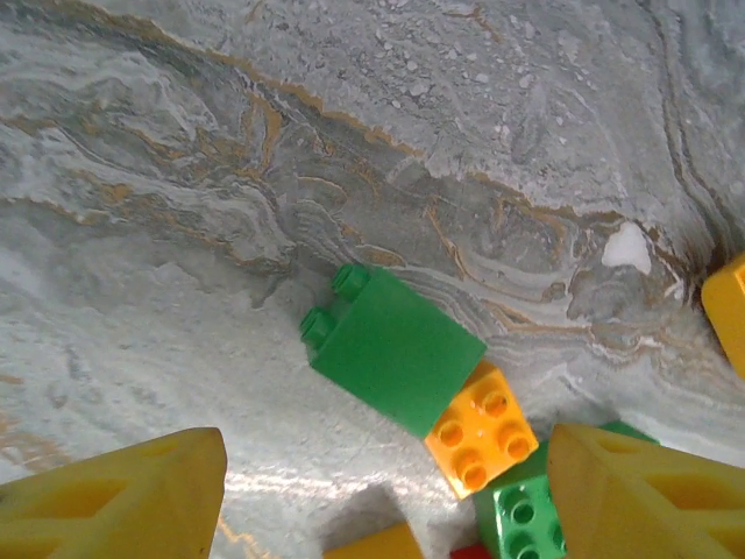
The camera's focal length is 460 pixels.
- Is the pixel column number of the green studded brick at <524, 518> lower than that of the image's centre column?
- no
- The green studded brick at <524, 518> gets reached by a sideways scan starting at the image centre if the scan goes which way, right or left?
- right
